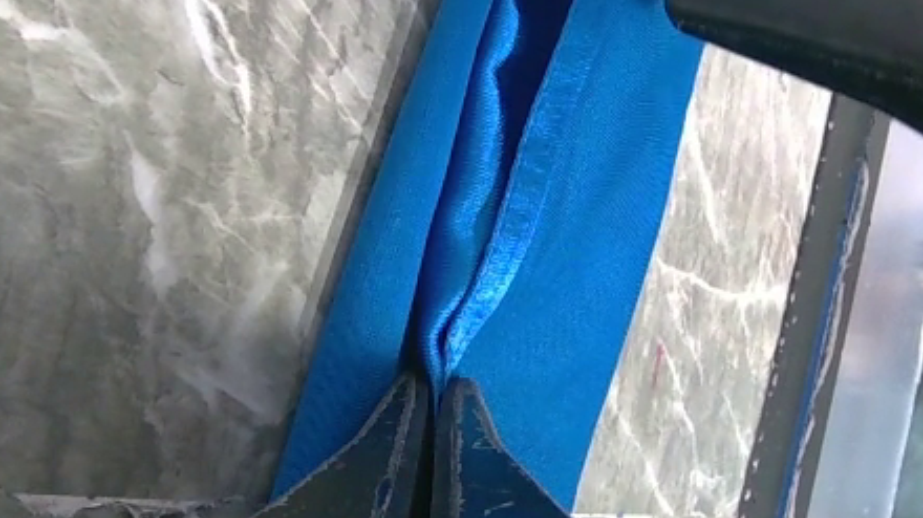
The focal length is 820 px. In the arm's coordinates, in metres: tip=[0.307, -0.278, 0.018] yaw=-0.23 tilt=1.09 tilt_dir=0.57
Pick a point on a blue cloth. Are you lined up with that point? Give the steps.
Blue cloth: pixel (502, 250)
Going straight down, the gripper lands at: (403, 386)
Error right in the image ≈ 0.008 m
Error up in the image ≈ 0.027 m
Image right, in the arm's axes = (cos(yaw), sin(yaw)) = (cos(-0.23), sin(-0.23)) = (0.974, -0.228)
Image up, in the arm's axes = (-sin(yaw), cos(yaw)) = (0.228, 0.974)
Move = error right × image right + error up × image up = 0.008 × (0.974, -0.228) + 0.027 × (0.228, 0.974) = (0.014, 0.024) m
Goal = tip + move = (0.307, -0.278) + (0.014, 0.024) = (0.321, -0.254) m
Length of the move = √(0.014² + 0.024²) = 0.028 m
Lined up (within 0.02 m)? 0.028 ≥ 0.02, so no
